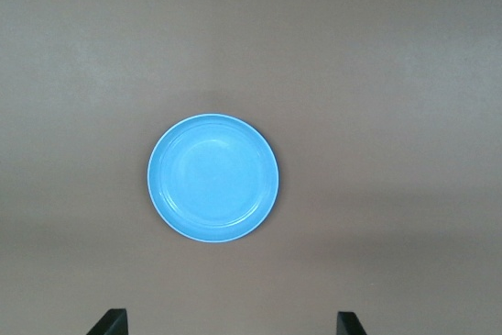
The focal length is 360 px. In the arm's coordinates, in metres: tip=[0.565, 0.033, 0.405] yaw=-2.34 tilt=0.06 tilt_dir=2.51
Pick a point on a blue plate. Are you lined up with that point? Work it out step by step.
Blue plate: at (212, 173)
Going straight down, the gripper lands at: (247, 181)
Gap right in the picture ≈ -0.053 m
Gap up in the picture ≈ 0.013 m
Picture right, in the arm's axes = (cos(yaw), sin(yaw)) = (cos(-2.34), sin(-2.34)) = (-0.696, -0.718)
Picture up, in the arm's axes = (-sin(yaw), cos(yaw)) = (0.718, -0.696)
Move = gap right × picture right + gap up × picture up = -0.053 × (-0.696, -0.718) + 0.013 × (0.718, -0.696) = (0.046, 0.029) m
Target = tip + move = (0.565, 0.033) + (0.046, 0.029) = (0.611, 0.062) m
Distance to move = √(0.046² + 0.029²) = 0.054 m
Lined up (within 0.02 m)? 0.054 ≥ 0.02, so no
